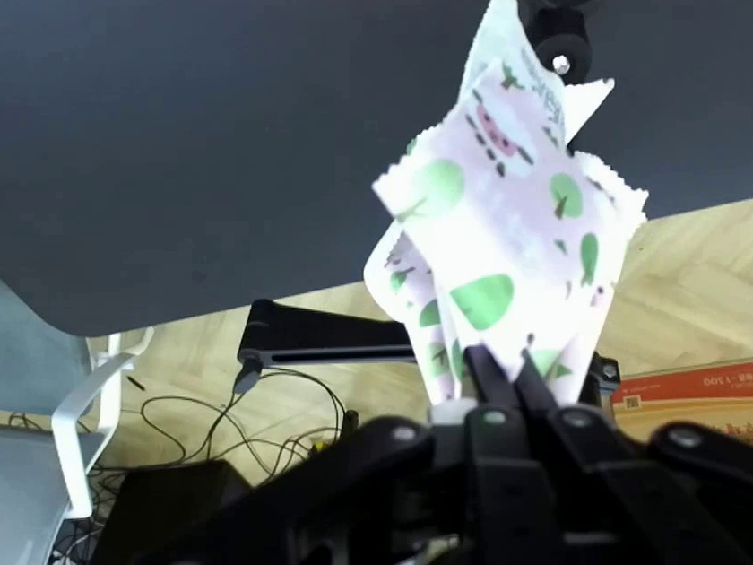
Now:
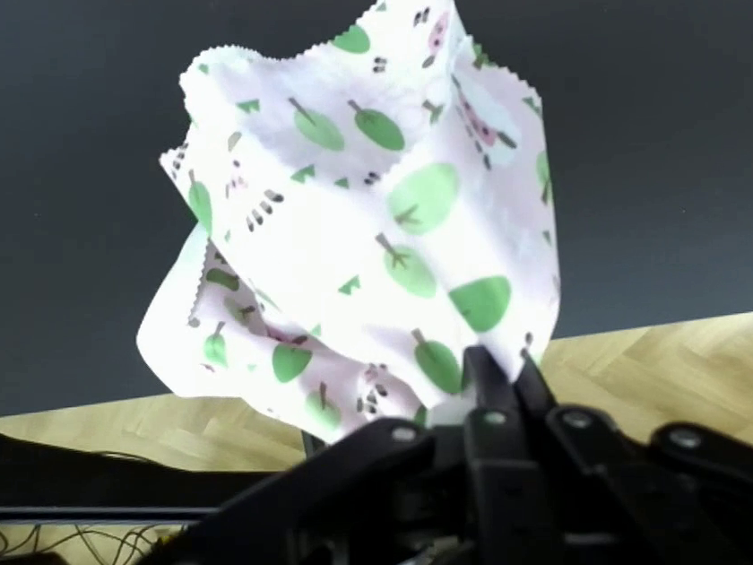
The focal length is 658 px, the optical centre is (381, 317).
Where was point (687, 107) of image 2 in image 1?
out of view
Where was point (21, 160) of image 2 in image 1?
[259, 82]
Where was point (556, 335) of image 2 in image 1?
[723, 201]
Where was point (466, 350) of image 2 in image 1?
moved
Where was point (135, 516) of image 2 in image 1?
[386, 353]
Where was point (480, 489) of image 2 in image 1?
on the gripper
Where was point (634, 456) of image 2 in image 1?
on the gripper
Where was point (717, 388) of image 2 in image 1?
out of view
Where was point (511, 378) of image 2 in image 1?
on the gripper
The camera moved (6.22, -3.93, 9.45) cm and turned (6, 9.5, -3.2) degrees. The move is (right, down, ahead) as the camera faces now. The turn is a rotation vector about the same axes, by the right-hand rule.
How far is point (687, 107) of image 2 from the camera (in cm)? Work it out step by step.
Same point in image 1: out of view, so can't triangulate
Depth ≈ 41.7 cm
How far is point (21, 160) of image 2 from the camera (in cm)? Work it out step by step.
Same point in image 1: (259, 82)
Lens distortion: small
Corrected for the turn = (259, 82) rotated by (-6, -9.5, 3.2) degrees = (159, 139)
Shift in x = 159 - 21 = 138 px
Pixels from centre = 159 - 381 = -222 px
Depth = (focal length * move right - pixels from centre * move ahead) / shift = (658 * 6.22 - (-222) * 9.45) / 138 = (4092.76 - (-2097.9)) / 138 = 6190.66 / 138 = 44.9 cm
